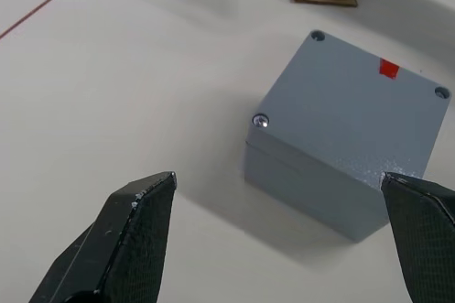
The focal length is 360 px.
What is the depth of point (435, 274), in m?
0.071
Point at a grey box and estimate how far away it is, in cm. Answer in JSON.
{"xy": [337, 123], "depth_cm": 16.1}
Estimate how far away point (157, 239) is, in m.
0.080
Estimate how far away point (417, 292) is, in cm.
7.7
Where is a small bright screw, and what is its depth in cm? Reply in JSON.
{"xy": [259, 119], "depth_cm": 15.9}
